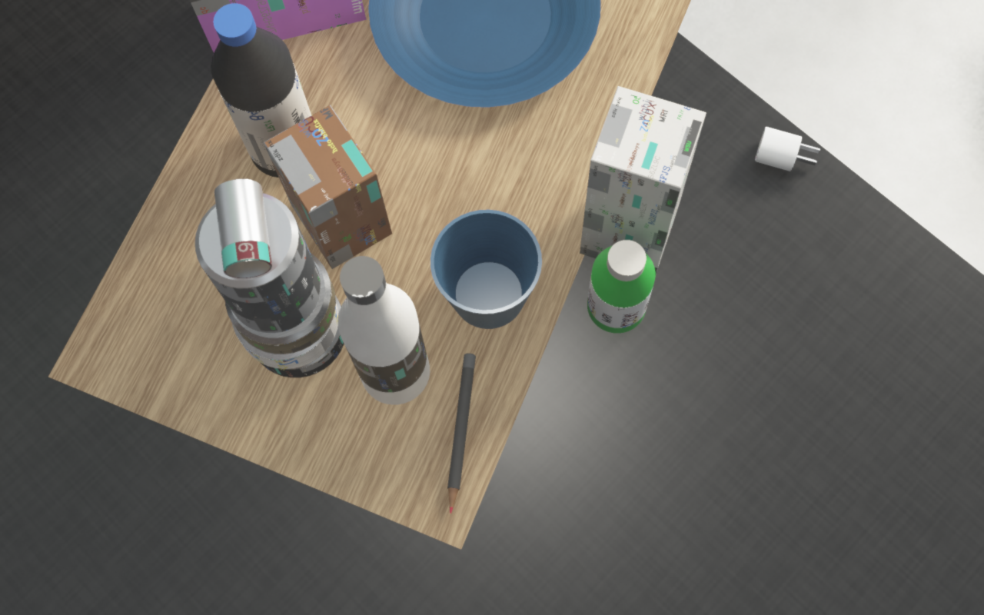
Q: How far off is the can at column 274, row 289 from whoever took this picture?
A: Relative to the camera, the can at column 274, row 289 sits at a depth of 862 millimeters.
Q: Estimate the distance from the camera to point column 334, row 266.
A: The photo places point column 334, row 266 at a depth of 1071 millimeters.
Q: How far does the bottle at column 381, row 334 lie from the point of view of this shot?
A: The bottle at column 381, row 334 is at a depth of 881 millimeters.
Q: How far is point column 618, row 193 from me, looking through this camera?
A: From the lens, point column 618, row 193 is about 933 millimeters away.
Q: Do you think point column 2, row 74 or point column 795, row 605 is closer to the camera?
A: Between point column 2, row 74 and point column 795, row 605, the one closer to the camera is point column 795, row 605.
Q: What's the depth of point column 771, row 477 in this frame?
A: Seen from the camera, point column 771, row 477 lies at a depth of 1004 millimeters.
